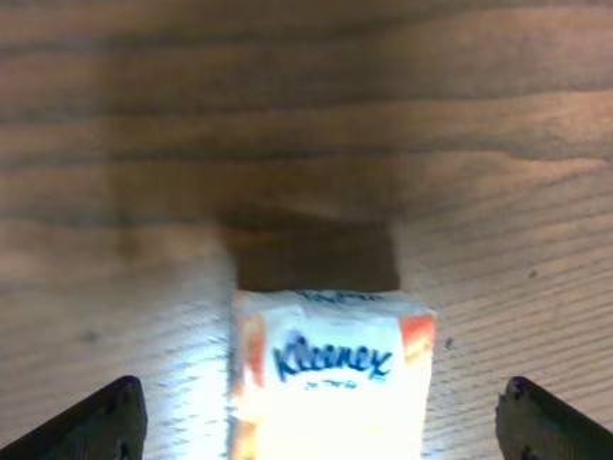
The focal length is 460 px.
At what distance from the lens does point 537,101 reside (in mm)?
135

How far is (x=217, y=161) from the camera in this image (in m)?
0.128

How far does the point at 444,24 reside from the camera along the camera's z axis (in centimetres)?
12.9

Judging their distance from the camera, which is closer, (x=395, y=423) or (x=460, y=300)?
(x=395, y=423)

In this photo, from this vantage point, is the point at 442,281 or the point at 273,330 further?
the point at 442,281

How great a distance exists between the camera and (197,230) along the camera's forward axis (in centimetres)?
13.0

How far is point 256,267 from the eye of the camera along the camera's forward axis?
13.3 centimetres

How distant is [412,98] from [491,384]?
0.093 metres

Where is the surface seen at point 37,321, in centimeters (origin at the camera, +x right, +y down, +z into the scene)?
(-7.4, 2.5, 12.9)

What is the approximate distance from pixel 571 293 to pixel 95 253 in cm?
14.5

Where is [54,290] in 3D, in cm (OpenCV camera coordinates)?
(-6.9, 1.7, 12.8)

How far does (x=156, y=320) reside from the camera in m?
0.132

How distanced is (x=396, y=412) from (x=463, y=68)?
97 millimetres

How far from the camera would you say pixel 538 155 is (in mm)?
137

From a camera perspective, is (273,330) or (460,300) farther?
(460,300)

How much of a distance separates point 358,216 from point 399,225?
0.042 feet

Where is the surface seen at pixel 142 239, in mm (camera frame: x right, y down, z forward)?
(-45, 3, 129)

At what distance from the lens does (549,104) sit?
136 millimetres

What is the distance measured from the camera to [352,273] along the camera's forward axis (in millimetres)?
136

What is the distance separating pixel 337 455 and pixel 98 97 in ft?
0.373
